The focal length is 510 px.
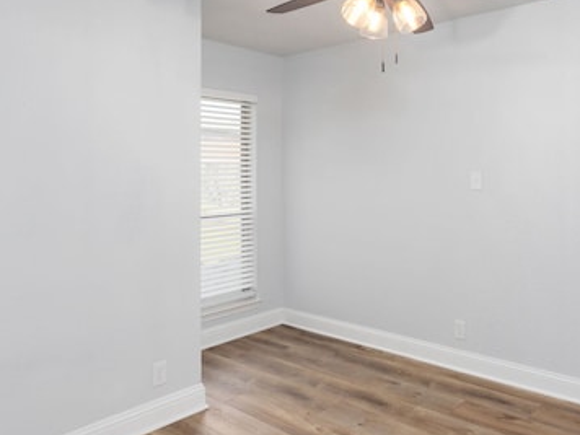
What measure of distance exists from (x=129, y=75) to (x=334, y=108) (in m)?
1.81

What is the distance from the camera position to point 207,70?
4.08m

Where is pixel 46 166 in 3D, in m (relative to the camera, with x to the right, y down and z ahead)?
(-1.13, -0.25, 2.63)

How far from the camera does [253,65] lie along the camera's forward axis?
4.36m

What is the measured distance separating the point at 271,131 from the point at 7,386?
2.71m

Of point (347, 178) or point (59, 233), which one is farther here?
point (347, 178)

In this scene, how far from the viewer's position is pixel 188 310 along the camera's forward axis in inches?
126

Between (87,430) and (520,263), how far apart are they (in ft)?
8.43

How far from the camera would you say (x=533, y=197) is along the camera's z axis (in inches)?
118

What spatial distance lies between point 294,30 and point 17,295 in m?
2.39

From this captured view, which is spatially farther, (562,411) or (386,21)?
(562,411)

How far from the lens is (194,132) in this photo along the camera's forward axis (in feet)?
10.3

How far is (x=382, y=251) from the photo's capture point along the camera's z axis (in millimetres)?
3933

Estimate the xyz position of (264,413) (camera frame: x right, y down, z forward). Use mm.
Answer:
(-121, 1114, 3110)

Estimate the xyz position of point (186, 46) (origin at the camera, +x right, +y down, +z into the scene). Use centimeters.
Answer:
(-59, -101, 305)

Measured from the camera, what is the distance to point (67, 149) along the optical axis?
2687mm

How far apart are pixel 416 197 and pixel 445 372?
1227 millimetres

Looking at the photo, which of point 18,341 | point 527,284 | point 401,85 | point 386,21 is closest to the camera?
point 386,21

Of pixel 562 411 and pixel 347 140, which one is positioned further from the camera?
pixel 347 140

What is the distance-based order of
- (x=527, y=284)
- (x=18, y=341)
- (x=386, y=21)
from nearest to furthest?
(x=386, y=21) → (x=18, y=341) → (x=527, y=284)

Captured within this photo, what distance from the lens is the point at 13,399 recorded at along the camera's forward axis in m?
2.61

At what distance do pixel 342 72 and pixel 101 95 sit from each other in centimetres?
199

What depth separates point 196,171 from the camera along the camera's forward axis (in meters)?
3.16
